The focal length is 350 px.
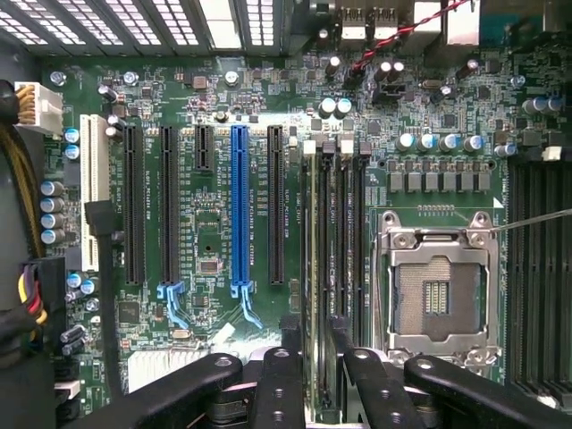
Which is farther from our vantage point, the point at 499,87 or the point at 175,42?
the point at 499,87

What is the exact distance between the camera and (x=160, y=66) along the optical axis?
8.05 inches

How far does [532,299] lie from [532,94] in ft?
0.407

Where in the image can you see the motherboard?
[206,205]

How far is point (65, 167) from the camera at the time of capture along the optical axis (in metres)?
0.199

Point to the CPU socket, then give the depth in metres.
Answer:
(434,285), 0.208 metres

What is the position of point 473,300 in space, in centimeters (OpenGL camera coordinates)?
(11.3, -4.9, -20.9)

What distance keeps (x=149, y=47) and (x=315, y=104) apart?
0.099 m

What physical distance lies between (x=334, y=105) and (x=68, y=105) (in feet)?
0.507

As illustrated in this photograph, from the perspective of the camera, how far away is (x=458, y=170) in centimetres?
20.9

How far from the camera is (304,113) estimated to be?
20.7cm

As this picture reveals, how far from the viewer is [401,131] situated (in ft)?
0.684

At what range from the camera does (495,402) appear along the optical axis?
0.082 metres

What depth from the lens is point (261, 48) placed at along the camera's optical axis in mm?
197

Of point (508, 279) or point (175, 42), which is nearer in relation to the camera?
point (175, 42)

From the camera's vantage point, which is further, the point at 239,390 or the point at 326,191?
the point at 326,191

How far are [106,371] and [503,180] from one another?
0.259m

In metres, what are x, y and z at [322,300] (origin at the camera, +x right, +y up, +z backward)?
(0.022, -0.048, -0.207)

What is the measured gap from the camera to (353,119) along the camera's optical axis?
0.207m
